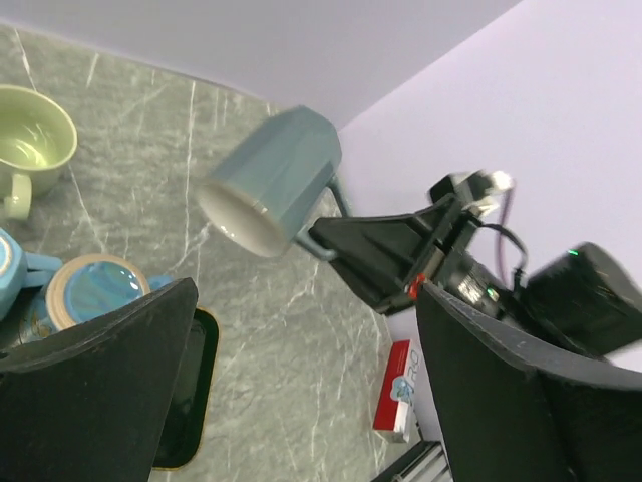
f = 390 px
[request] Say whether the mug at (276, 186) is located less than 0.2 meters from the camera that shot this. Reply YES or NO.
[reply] NO
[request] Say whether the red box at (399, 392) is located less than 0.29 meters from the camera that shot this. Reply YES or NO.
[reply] NO
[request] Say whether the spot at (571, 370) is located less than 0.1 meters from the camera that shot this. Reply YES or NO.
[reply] YES
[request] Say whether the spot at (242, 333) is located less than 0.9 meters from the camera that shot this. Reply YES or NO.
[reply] YES
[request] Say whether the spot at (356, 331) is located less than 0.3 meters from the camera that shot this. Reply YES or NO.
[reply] NO
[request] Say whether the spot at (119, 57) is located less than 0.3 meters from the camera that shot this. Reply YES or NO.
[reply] NO
